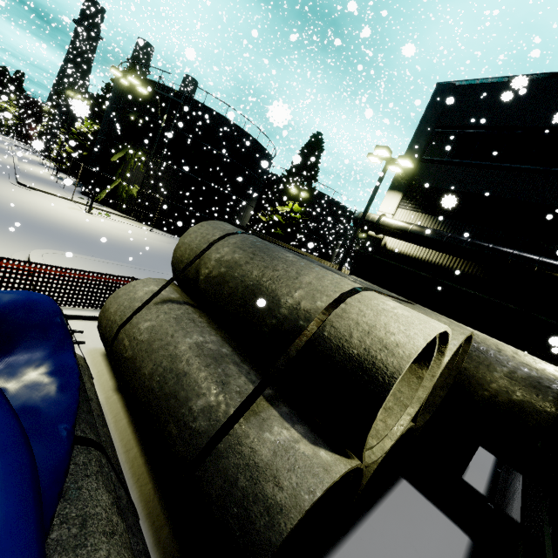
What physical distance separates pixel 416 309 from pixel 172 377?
458 cm

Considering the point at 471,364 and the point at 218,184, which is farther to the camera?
the point at 218,184

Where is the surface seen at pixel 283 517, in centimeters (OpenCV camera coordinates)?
(4, 218, 255)

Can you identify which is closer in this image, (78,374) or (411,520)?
(78,374)

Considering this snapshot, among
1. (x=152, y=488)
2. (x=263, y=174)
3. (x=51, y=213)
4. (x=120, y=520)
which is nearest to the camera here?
(x=120, y=520)

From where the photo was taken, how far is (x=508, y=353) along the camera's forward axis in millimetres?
6004

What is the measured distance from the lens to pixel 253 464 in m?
2.93

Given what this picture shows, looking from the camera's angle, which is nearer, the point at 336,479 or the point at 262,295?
the point at 336,479

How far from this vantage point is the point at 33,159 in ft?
145

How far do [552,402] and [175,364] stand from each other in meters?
6.75

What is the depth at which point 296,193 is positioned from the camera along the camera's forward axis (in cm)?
3556

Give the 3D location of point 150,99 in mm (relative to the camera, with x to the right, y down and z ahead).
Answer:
(-11523, -16055, 25000)

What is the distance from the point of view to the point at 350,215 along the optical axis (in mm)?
42094

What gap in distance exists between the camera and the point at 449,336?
151 inches

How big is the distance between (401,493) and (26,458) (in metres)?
6.90

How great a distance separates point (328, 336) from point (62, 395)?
273cm

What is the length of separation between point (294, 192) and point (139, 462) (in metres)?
34.7

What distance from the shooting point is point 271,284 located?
4453 mm

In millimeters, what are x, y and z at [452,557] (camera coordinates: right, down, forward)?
(3051, 4887, 4895)

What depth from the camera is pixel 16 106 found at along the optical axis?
7212 cm

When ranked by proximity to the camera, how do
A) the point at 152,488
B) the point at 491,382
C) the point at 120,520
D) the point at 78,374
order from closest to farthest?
the point at 120,520, the point at 78,374, the point at 152,488, the point at 491,382

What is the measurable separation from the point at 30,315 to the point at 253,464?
2.69 m

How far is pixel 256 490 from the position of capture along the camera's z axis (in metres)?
2.75
